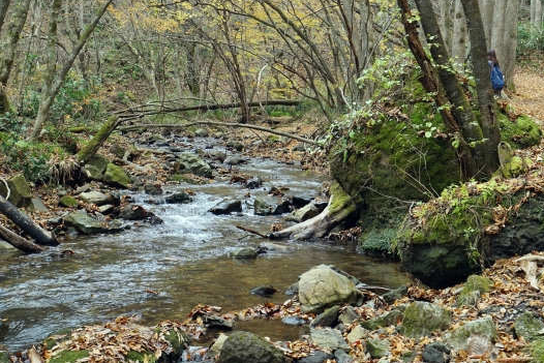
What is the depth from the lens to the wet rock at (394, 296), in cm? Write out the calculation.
Edges: (384, 301), (408, 287)
True size across the line of sight ≈ 30.6 cm
Size in pixels = √((408 - 384)² + (301 - 287)²) = 28 px
Focal length ≈ 610 px
Depth = focal length × true size / size in pixels = 610 × 30.6 / 28 = 666.6 cm
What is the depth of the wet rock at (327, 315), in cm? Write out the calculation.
Edges: (312, 321), (338, 320)
True size across the line of sight ≈ 26.1 cm
Size in pixels = √((338 - 312)² + (321 - 320)²) = 26 px
Depth = focal length × true size / size in pixels = 610 × 26.1 / 26 = 612.3 cm
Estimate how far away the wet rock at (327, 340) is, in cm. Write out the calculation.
Edges: (310, 339), (345, 338)
True size across the line of sight ≈ 32.2 cm
Size in pixels = √((345 - 310)² + (339 - 338)²) = 35 px
Depth = focal length × true size / size in pixels = 610 × 32.2 / 35 = 561.2 cm
